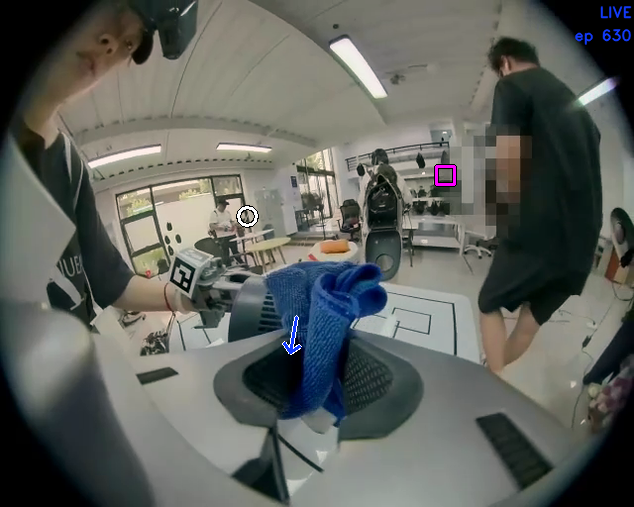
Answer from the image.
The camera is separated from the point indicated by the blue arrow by 0.08 meters.
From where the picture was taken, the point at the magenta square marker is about 1.92 meters away.
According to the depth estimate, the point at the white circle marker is 4.51 meters from the camera.
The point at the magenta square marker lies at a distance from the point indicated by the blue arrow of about 3.17 meters.
